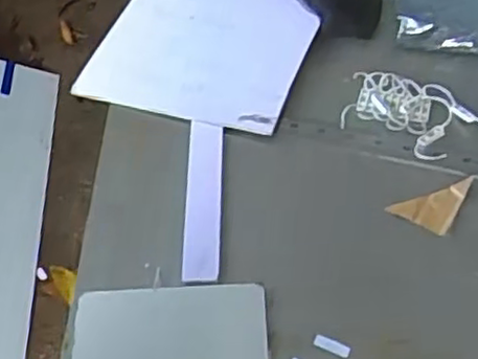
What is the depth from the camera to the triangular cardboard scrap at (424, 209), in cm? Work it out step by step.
Edges: (385, 210), (474, 178)
Real size across the line of sight ≈ 7.6 cm
Size in the image = √((474 - 385)² + (210 - 178)²) = 95 px
Focal length ≈ 720 px
Depth = focal length × real size / size in the image = 720 × 7.6 / 95 = 57.6 cm
